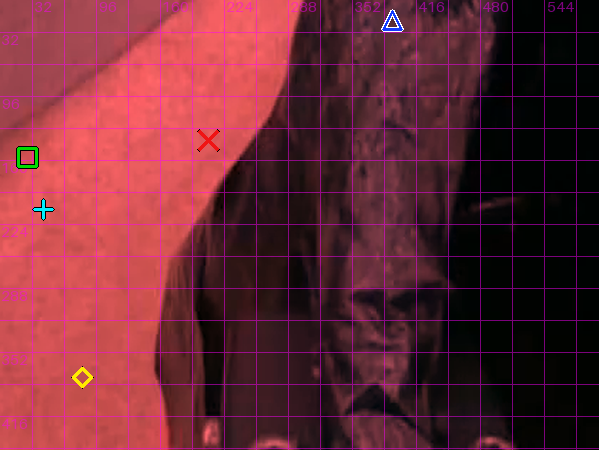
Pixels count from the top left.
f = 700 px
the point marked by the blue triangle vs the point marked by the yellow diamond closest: point marked by the blue triangle
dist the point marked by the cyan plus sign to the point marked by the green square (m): 0.040
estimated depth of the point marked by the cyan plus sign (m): 0.517
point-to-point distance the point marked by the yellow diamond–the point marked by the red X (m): 0.195
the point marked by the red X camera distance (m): 0.587
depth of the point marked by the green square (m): 0.535
